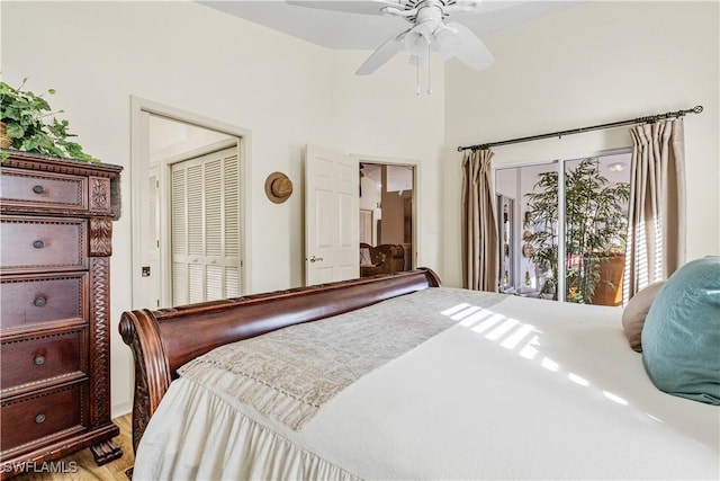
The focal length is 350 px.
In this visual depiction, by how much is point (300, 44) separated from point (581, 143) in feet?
9.58

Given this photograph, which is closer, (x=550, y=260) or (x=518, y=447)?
(x=518, y=447)

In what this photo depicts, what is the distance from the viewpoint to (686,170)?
2.83m

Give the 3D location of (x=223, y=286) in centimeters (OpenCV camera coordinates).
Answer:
(-138, 46, 352)

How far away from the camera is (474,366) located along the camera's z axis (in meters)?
1.00

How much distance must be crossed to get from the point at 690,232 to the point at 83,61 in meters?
4.60

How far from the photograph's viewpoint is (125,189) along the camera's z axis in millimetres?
2396

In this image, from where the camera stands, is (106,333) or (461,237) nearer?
(106,333)

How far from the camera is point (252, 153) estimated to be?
318 cm

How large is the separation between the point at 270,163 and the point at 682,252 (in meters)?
3.54

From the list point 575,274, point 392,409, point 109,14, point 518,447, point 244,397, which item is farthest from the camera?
point 575,274

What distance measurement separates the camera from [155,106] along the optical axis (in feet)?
8.36

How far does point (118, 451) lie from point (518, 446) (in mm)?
1996

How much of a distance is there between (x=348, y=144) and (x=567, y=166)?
7.41 ft

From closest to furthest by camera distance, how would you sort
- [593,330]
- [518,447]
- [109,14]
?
[518,447] < [593,330] < [109,14]

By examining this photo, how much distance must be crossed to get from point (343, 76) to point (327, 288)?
299cm

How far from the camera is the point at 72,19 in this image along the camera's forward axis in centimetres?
221

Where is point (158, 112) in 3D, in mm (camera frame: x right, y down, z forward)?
(-1487, -945, 2576)

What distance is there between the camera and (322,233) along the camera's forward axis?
351 cm

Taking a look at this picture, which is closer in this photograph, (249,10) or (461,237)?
(249,10)

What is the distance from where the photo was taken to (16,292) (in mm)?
1466

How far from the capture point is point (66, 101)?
216 cm

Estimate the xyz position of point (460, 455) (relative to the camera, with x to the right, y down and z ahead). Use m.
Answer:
(0.19, 0.40, 0.65)
